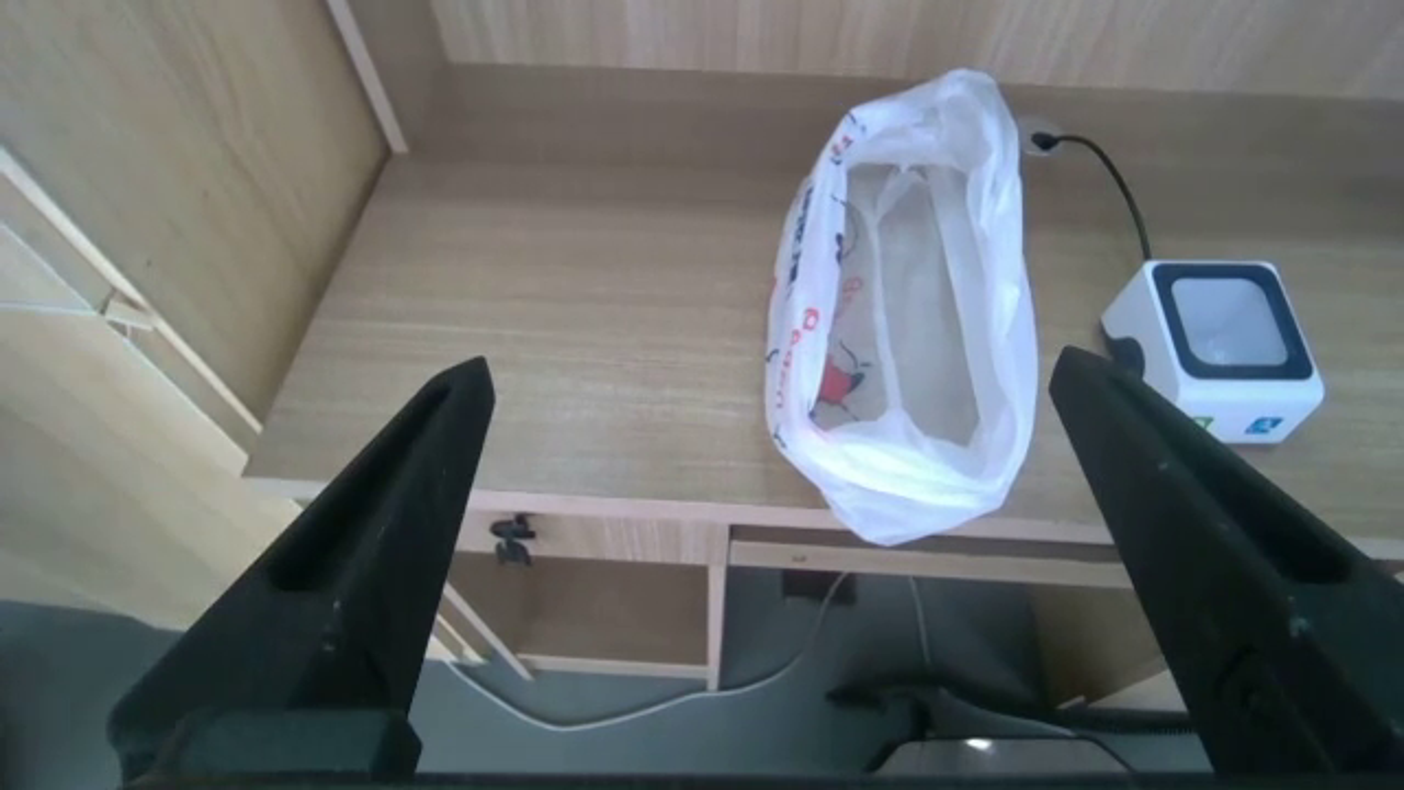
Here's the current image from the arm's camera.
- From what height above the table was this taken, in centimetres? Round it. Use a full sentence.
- The camera is 42 cm above the table.
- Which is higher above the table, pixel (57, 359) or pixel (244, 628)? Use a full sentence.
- Of pixel (57, 359) and pixel (244, 628), pixel (244, 628) is higher.
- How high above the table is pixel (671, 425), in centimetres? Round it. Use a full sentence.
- Measured up from the table, pixel (671, 425) is at 0 cm.
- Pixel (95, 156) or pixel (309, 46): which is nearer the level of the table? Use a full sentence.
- The one that's lower is pixel (309, 46).
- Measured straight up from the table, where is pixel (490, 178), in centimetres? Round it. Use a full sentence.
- Relative to the table, the height of pixel (490, 178) is 0 cm.
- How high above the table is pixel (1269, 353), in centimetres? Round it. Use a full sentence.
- Pixel (1269, 353) is 6 cm above the table.
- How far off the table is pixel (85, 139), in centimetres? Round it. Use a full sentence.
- Measured up from the table, pixel (85, 139) is at 18 cm.
